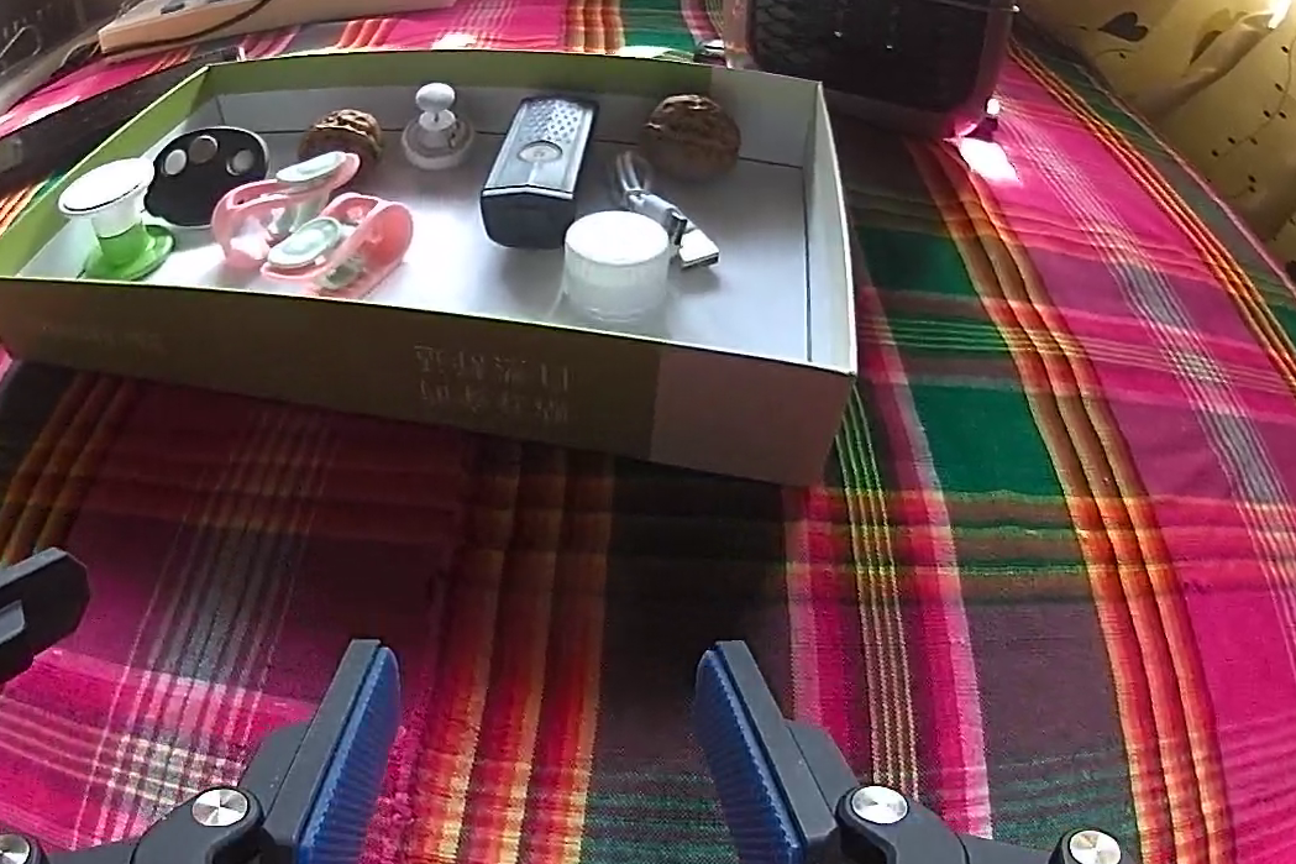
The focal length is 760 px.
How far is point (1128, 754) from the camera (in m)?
0.113
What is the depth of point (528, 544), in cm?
15.5
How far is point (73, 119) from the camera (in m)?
0.315
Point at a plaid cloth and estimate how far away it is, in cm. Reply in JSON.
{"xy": [1112, 563], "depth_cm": 14.2}
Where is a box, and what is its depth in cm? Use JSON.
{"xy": [741, 383], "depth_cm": 14.0}
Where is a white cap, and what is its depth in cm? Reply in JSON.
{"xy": [618, 255], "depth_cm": 18.2}
